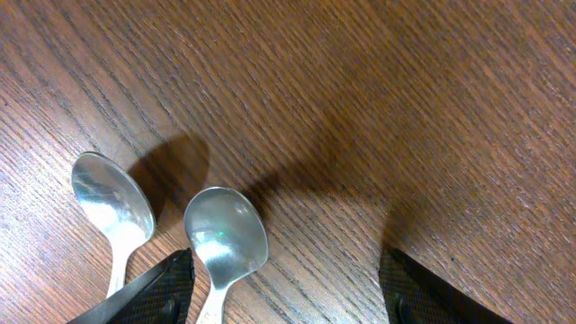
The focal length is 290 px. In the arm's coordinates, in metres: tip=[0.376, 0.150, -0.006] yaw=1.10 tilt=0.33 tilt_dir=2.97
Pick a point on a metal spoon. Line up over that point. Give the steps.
Metal spoon: pixel (222, 224)
Spot straight below the gripper: (288, 258)
Error right in the image ~ -0.020 m
Error up in the image ~ 0.015 m
Image right, in the arm's axes = (cos(yaw), sin(yaw)) = (cos(1.10), sin(1.10)) = (0.454, 0.891)
Image up, in the arm's axes = (-sin(yaw), cos(yaw)) = (-0.891, 0.454)
Move = error right * image right + error up * image up = -0.020 * (0.454, 0.891) + 0.015 * (-0.891, 0.454) = (-0.022, -0.011) m
Target = tip + move = (0.376, 0.150) + (-0.022, -0.011) = (0.354, 0.139) m
Distance to move = sqrt((-0.022)**2 + (-0.011)**2) = 0.025 m
Lined up before the move (within 0.02 m)? 0.025 >= 0.02, so no
